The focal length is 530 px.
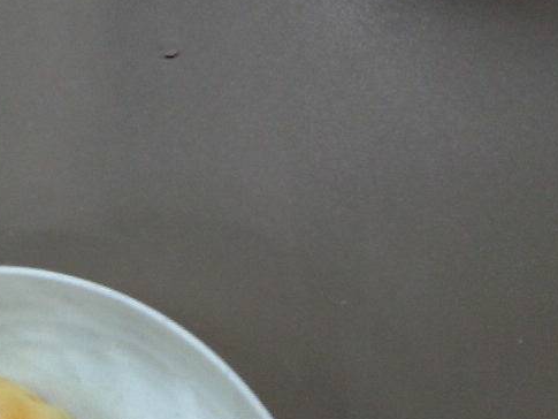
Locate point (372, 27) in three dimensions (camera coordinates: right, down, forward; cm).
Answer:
(2.9, -5.6, 16.4)

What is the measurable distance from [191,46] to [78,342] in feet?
0.32

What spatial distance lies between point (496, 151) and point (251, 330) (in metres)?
0.09

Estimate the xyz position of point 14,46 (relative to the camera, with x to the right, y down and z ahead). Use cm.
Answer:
(-8.9, -5.5, 17.5)

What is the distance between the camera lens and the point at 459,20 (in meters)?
0.16

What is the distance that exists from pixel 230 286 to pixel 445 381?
0.227 ft

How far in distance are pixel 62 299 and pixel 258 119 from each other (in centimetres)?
7.9

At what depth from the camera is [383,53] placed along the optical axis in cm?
16.3

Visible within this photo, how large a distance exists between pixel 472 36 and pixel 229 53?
74mm

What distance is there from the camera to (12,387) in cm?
15.5

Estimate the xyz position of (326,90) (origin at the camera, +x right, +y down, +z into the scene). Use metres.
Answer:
(0.015, -0.037, 0.164)

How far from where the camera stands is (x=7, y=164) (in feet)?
0.57

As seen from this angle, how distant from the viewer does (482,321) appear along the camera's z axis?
0.516ft

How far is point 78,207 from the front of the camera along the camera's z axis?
0.17m

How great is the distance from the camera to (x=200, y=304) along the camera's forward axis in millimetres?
165

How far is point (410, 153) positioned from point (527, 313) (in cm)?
5.7

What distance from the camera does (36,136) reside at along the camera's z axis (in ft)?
0.57

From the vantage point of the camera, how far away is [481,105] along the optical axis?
16.0cm
